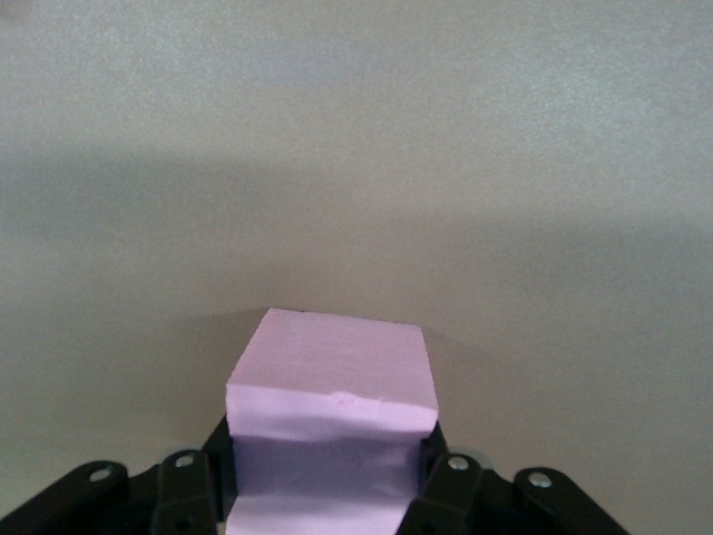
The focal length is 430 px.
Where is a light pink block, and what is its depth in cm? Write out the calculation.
Position in the image: (330, 400)
Endpoints: (228, 421), (435, 421)
Size in pixels = 435 - 228 = 207 px
Real size ≈ 6.3 cm
Distance = focal length * real size / size in pixels = 430 * 6.3 / 207 = 13.1 cm
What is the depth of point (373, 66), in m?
0.148
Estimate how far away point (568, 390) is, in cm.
18.1
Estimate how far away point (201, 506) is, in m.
0.089
